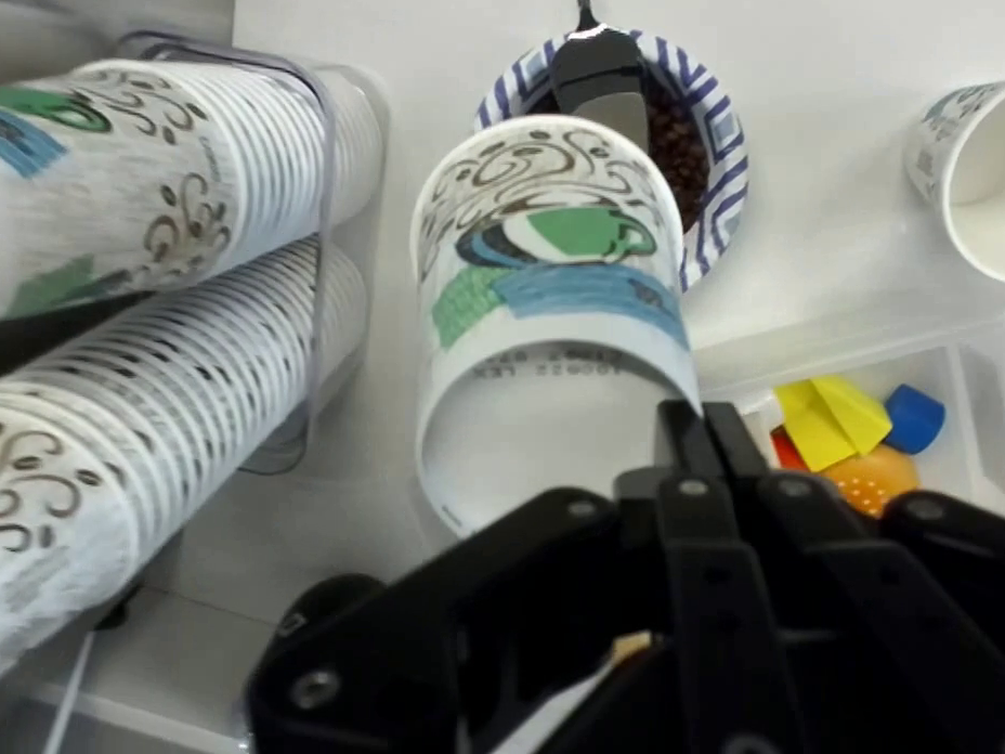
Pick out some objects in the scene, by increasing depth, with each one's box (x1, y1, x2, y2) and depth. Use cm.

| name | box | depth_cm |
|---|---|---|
| striped paper bowl | [473, 30, 748, 290] | 41.1 |
| clear plastic container | [116, 31, 390, 474] | 42.0 |
| yellow plastic toy | [775, 376, 892, 472] | 46.1 |
| blue plastic toy | [884, 385, 945, 455] | 46.3 |

